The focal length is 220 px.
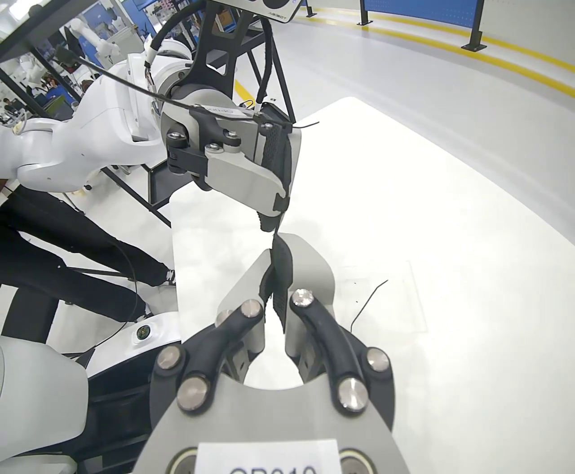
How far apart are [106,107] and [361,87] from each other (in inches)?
72.54

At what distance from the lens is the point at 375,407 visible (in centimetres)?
5.8

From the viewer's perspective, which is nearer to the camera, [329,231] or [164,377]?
[164,377]

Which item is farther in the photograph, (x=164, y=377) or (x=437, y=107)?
(x=437, y=107)

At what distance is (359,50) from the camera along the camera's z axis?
6.282 ft

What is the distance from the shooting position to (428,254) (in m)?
0.31

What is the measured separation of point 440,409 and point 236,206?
0.46 m

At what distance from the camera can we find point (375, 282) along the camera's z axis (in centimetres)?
31.5

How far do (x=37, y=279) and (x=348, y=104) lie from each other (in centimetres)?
112.9

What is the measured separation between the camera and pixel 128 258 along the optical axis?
0.91 m

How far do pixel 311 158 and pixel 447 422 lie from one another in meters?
0.48

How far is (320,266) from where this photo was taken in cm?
9.0

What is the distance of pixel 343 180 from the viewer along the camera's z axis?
17.08 inches

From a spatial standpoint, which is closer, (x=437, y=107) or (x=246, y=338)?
(x=246, y=338)

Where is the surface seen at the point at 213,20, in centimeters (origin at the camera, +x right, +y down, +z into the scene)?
(-4.3, -14.6, 14.0)

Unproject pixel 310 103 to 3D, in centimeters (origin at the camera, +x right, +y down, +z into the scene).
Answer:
(25.6, -101.6, 166.1)

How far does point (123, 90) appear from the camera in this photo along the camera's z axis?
0.24 meters
